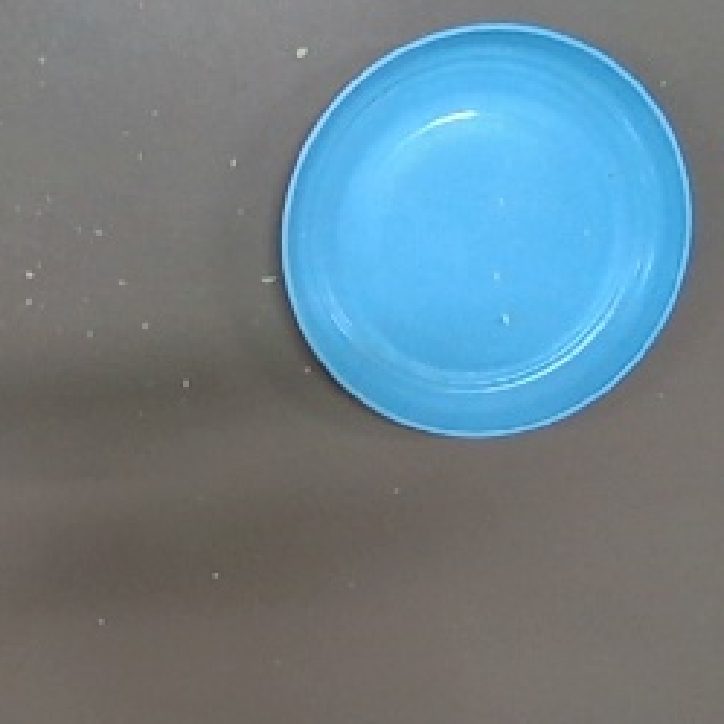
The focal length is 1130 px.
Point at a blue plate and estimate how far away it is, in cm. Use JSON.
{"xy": [487, 210], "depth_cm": 55.6}
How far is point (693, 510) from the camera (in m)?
0.605
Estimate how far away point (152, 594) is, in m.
0.612
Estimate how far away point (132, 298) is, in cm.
57.0
